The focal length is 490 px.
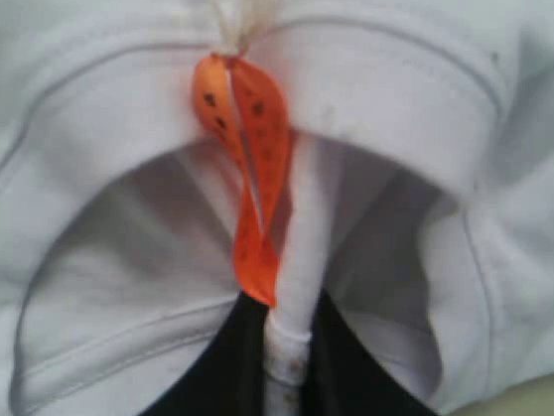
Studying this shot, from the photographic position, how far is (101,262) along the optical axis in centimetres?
11.6

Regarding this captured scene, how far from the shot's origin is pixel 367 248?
12.0cm

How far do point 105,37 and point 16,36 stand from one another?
0.057 feet

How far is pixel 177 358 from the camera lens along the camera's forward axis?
0.401 ft

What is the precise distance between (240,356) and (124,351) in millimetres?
48

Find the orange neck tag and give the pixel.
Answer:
(248,159)

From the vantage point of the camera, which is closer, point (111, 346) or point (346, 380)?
point (346, 380)

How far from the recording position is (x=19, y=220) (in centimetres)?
10.6

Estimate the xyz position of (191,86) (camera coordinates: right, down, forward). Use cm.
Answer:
(-1.8, -2.5, 10.1)

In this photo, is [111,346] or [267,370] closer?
[267,370]

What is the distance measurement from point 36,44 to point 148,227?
4.4 cm

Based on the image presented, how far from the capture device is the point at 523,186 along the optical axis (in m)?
0.127

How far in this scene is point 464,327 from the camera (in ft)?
0.418

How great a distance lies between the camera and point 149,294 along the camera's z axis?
0.119 m

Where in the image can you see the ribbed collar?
(361,88)

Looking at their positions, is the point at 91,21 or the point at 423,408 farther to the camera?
the point at 91,21

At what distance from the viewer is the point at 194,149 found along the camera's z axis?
0.346 ft

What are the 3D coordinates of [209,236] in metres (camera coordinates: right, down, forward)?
(-0.016, 0.007, 0.116)
